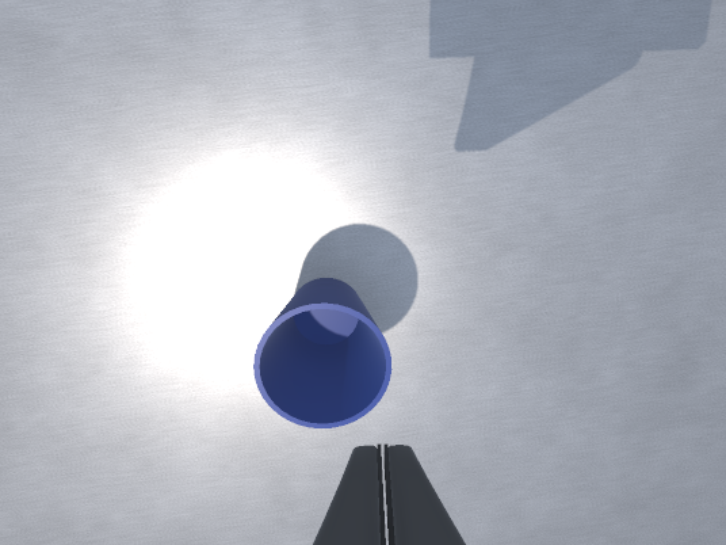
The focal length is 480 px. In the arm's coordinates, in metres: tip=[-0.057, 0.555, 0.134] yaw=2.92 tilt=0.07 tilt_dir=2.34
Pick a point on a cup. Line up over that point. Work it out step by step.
Cup: at (323, 358)
Going straight down, the gripper lands at: (354, 263)
Offset right in the picture ≈ -0.023 m
Offset up in the picture ≈ -0.057 m
Picture right, in the arm's axes = (cos(yaw), sin(yaw)) = (cos(2.92), sin(2.92)) = (-0.976, 0.220)
Picture up, in the arm's axes = (-sin(yaw), cos(yaw)) = (-0.220, -0.976)
Move = offset right × picture right + offset up × picture up = -0.023 × (-0.976, 0.220) + (-0.057) × (-0.220, -0.976) = (0.035, 0.051) m
Goal = tip + move = (-0.057, 0.555) + (0.035, 0.051) = (-0.022, 0.606) m
Distance to move = √(0.035² + 0.051²) = 0.062 m
Already lined up (within 0.02 m)? 0.062 ≥ 0.02, so no
